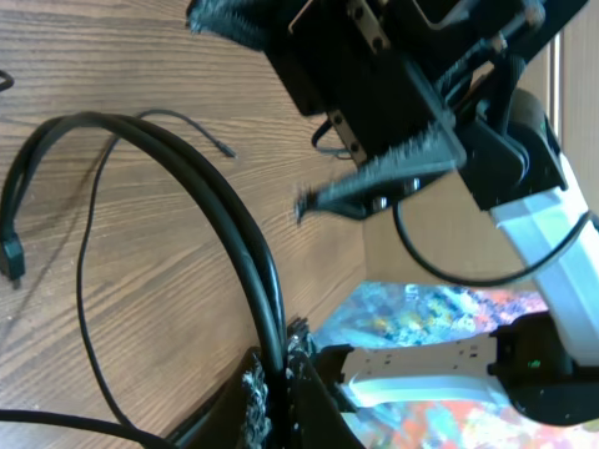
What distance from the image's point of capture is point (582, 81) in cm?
83.0

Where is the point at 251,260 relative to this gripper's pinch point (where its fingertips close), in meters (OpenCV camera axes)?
(-0.005, -0.026, -0.011)

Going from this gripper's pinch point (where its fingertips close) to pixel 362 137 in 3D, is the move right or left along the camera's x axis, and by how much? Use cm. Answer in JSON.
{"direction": "right", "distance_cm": 4.1}

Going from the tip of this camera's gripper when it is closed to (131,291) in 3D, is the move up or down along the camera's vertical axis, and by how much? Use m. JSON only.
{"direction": "down", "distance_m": 0.038}

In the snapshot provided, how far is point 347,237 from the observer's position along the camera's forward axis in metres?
1.007

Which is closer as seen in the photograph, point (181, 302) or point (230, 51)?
point (181, 302)

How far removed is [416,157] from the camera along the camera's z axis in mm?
185

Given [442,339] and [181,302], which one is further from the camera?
[442,339]

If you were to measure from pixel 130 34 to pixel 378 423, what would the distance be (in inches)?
47.84

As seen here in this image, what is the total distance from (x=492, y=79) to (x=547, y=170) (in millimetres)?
72

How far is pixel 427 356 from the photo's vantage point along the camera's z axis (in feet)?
1.553

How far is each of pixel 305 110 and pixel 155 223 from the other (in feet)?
0.928

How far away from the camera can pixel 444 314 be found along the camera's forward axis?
1.073 metres

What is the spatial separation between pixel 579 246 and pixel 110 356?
0.429 m

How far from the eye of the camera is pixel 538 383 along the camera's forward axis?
380mm

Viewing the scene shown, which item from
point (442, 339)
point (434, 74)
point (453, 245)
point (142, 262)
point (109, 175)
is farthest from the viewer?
point (442, 339)

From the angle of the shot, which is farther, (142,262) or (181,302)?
(181,302)

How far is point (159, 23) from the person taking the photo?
1.535 ft

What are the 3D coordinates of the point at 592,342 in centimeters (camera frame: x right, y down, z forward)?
(24.9, 10.1, 35.4)

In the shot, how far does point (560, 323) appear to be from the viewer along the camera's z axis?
357 millimetres

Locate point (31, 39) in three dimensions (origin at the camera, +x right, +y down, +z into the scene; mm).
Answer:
(-232, -161, 338)

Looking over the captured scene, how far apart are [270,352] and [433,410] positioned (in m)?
1.235

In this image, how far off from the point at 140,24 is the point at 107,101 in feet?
0.349

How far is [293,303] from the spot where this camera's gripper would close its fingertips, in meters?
0.669

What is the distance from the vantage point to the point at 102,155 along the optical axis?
39.8cm

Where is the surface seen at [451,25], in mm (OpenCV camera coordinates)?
(70, -93, 190)

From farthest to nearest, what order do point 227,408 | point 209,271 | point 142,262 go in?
point 209,271 → point 142,262 → point 227,408
